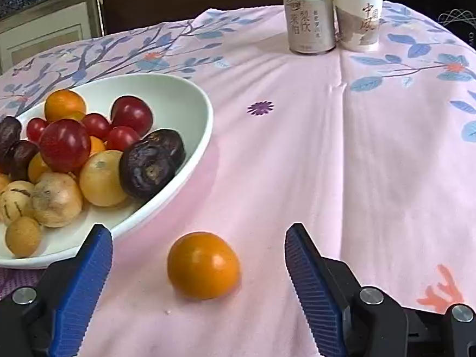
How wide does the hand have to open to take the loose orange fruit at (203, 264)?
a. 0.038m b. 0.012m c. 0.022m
a
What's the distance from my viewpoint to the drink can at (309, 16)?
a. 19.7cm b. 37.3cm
b
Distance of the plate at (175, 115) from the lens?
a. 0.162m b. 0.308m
b
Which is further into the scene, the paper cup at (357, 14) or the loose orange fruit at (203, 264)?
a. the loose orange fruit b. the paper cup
b
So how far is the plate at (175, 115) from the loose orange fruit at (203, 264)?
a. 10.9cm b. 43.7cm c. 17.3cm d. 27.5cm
c
